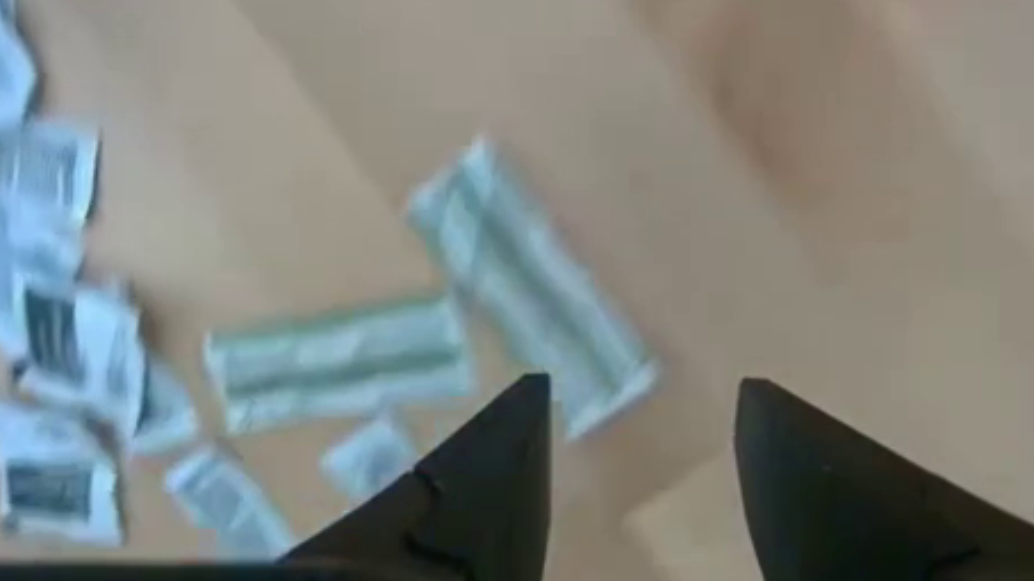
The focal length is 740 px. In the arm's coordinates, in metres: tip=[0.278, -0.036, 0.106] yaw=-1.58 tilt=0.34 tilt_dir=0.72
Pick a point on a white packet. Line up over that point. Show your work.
White packet: pixel (219, 495)
Going straight down, the gripper lands at: (706, 328)
Offset right in the image ≈ -0.165 m
Offset up in the image ≈ -0.064 m
Image right, in the arm's axes = (cos(yaw), sin(yaw)) = (cos(-1.58), sin(-1.58)) = (-0.009, -1.000)
Image up, in the arm's axes = (-sin(yaw), cos(yaw)) = (1.000, -0.009)
Move = offset right × image right + offset up × image up = -0.165 × (-0.009, -1.000) + (-0.064) × (1.000, -0.009) = (-0.063, 0.166) m
Goal = tip + move = (0.278, -0.036) + (-0.063, 0.166) = (0.215, 0.130) m
Distance to move = √((-0.063)² + 0.166²) = 0.178 m
Already lined up (within 0.02 m)? 0.178 ≥ 0.02, so no
